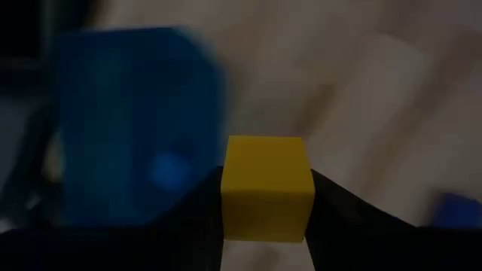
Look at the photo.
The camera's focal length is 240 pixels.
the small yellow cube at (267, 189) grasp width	32 mm
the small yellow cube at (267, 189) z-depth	80 mm
